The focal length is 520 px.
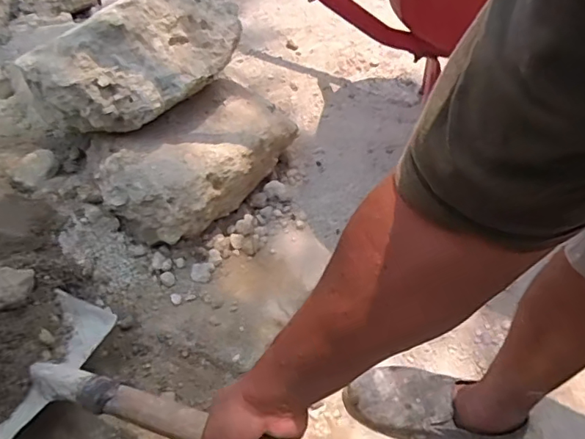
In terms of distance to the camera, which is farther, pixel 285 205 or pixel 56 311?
pixel 285 205

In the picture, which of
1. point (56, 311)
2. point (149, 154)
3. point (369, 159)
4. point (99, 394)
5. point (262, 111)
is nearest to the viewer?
point (99, 394)

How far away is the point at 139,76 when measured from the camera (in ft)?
2.592

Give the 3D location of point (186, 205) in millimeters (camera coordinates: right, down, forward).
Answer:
(-174, -22, 841)

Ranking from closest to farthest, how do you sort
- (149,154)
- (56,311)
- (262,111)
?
(56,311) < (149,154) < (262,111)

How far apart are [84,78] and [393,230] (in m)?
0.624

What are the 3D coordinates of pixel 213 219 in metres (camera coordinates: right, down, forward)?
(-0.146, -0.001, 0.945)

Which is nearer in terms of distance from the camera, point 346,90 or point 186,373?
point 186,373

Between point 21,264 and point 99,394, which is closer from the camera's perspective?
point 99,394

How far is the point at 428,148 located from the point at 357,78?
1097 mm

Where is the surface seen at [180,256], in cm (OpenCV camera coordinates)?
(-19.4, 6.4, 89.4)

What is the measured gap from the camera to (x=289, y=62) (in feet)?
4.370

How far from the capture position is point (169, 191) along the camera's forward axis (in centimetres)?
82.4

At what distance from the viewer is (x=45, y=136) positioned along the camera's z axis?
974mm

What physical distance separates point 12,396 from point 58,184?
35.4 centimetres

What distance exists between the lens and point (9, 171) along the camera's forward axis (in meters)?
0.848

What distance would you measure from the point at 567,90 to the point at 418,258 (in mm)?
140

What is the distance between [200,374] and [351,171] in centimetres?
55.1

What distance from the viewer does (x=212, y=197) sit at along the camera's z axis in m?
0.877

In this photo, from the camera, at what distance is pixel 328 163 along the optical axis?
1136 millimetres

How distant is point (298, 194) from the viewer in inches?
41.64

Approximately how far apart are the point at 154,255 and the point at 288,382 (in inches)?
20.59

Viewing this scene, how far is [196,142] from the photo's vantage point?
0.886m
